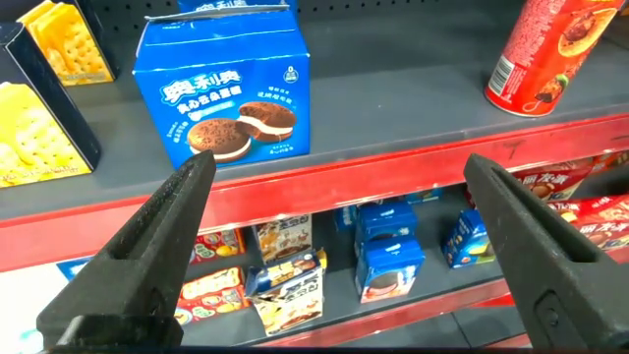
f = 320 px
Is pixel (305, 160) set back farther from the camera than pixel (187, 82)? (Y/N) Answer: Y.
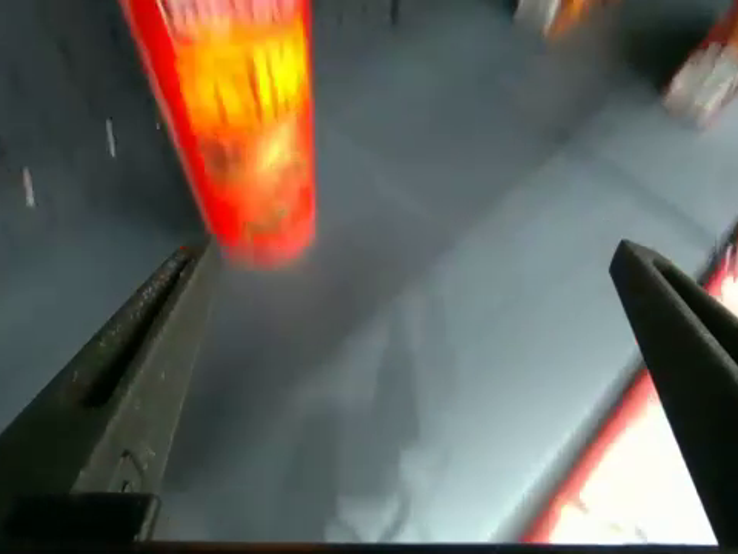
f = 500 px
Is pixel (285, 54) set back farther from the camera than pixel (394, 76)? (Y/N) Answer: N.
